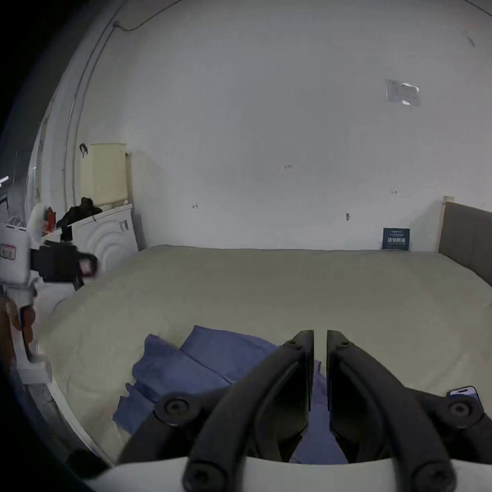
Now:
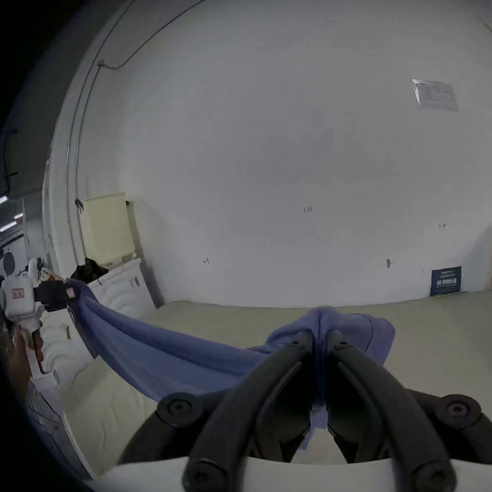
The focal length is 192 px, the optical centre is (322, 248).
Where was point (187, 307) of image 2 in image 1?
[170, 249]
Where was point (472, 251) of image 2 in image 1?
[420, 217]
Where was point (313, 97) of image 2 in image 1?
[306, 83]
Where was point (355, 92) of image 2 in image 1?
[339, 83]
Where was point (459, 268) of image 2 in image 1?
[408, 230]
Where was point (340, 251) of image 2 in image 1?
[309, 202]
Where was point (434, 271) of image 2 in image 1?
[385, 229]
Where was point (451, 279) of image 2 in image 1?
[400, 238]
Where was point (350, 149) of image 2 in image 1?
[327, 125]
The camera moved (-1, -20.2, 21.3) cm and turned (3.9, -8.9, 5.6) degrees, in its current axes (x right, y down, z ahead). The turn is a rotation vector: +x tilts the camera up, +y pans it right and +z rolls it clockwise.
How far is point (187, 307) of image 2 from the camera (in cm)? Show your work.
Same point in image 1: (170, 249)
Lens distortion: too large to triangulate
Depth ~ 97.9 cm
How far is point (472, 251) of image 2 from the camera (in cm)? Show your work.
Same point in image 1: (420, 217)
Lens distortion: too large to triangulate
Depth ~ 77.2 cm
